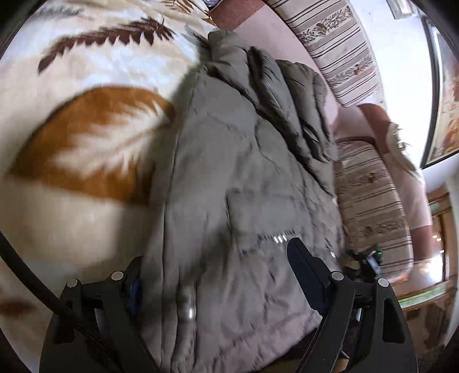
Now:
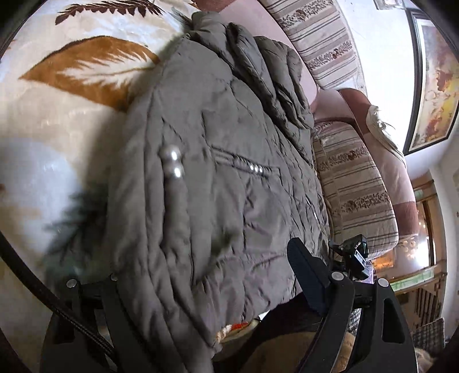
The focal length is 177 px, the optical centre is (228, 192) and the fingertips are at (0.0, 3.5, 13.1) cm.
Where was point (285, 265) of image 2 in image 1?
[298, 320]
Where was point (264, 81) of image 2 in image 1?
[291, 120]
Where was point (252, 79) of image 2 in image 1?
[278, 118]
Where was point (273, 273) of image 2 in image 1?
[287, 330]
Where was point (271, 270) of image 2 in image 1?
[285, 329]
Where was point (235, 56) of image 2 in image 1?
[260, 92]
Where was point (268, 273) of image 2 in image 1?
[281, 332]
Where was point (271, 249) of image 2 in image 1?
[287, 313]
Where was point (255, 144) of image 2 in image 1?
[280, 209]
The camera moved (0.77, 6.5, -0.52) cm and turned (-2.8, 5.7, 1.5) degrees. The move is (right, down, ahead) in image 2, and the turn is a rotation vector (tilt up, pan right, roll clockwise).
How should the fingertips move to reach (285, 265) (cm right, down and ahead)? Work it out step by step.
Match in image 1: (298, 320)
Lens distortion: too large to triangulate
Estimated depth ≈ 18.0 cm
Right of the camera ≈ 6.4 cm
Down from the camera ≈ 8.2 cm
From the fingertips = (right, down, depth) − fingertips = (6.4, 8.2, 18.0) − (0.0, 3.5, 13.1) = (6.4, 4.7, 4.9) cm
Would the fingertips close on that exact spot? no
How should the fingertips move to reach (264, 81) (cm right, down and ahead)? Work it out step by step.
Match in image 1: (291, 120)
Lens distortion: too large to triangulate
Estimated depth ≈ 25.7 cm
Right of the camera ≈ 6.3 cm
Down from the camera ≈ -19.2 cm
From the fingertips = (right, down, depth) − fingertips = (6.3, -19.2, 25.7) − (0.0, 3.5, 13.1) = (6.3, -22.7, 12.6) cm
Would the fingertips close on that exact spot? no
